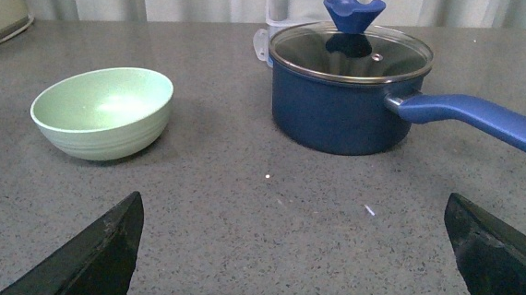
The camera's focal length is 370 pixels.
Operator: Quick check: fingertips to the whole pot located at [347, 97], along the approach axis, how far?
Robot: 9.0 in
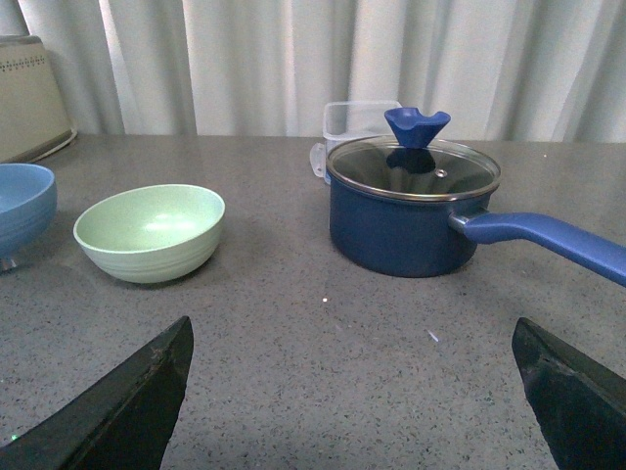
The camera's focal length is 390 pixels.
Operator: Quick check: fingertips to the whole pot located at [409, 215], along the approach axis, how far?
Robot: 9.0 in
